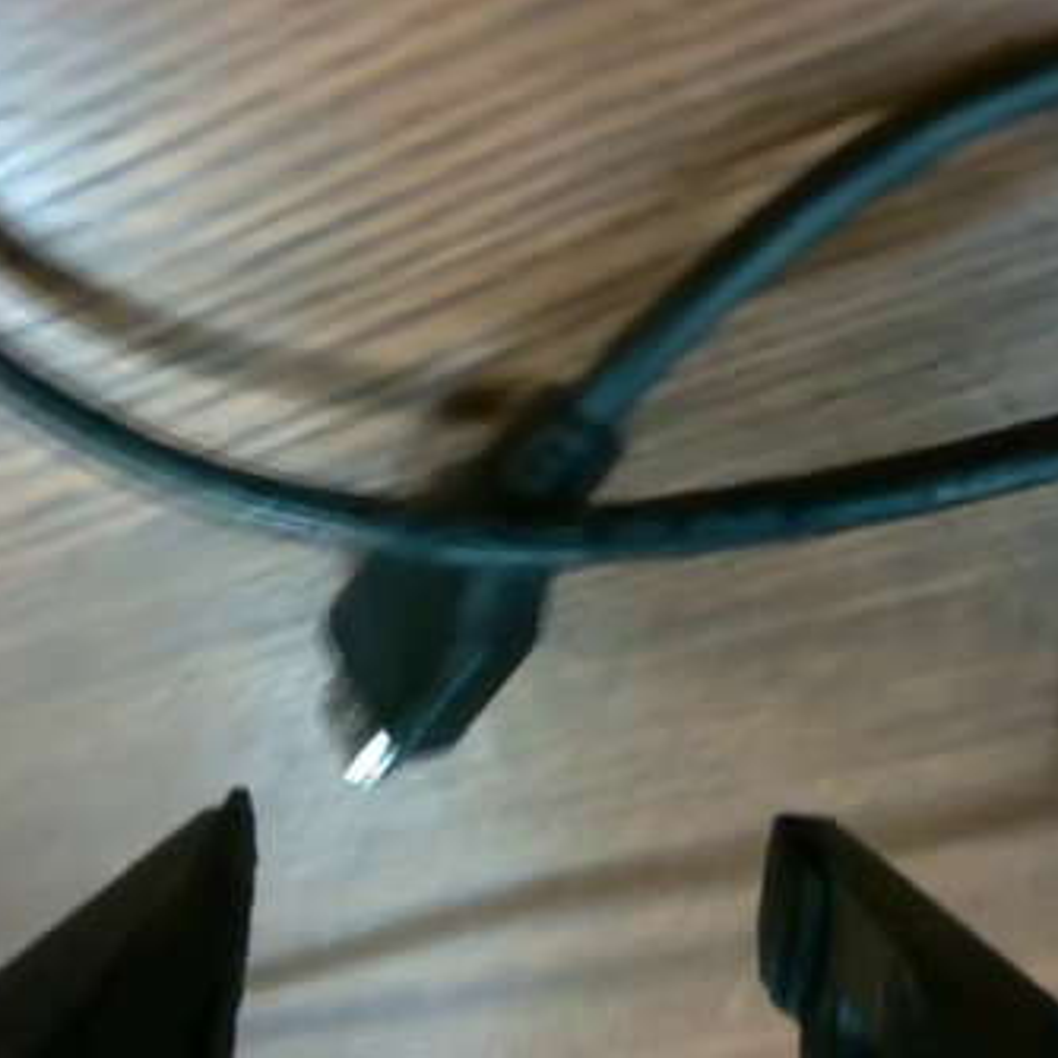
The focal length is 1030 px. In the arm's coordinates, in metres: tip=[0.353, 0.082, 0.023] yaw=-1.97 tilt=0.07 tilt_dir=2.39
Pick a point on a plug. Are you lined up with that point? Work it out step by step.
Plug: at (438, 625)
Spot straight below the gripper: (528, 669)
Offset right in the picture ≈ -0.010 m
Offset up in the picture ≈ 0.006 m
Picture right, in the arm's axes = (cos(yaw), sin(yaw)) = (cos(-1.97), sin(-1.97)) = (-0.389, -0.921)
Picture up, in the arm's axes = (-sin(yaw), cos(yaw)) = (0.921, -0.389)
Move = offset right × picture right + offset up × picture up = -0.010 × (-0.389, -0.921) + 0.006 × (0.921, -0.389) = (0.009, 0.007) m
New position = tip + move = (0.353, 0.082) + (0.009, 0.007) = (0.362, 0.089) m
Distance to move = √(0.009² + 0.007²) = 0.011 m
Lined up (within 0.02 m)? 0.011 < 0.02, so yes
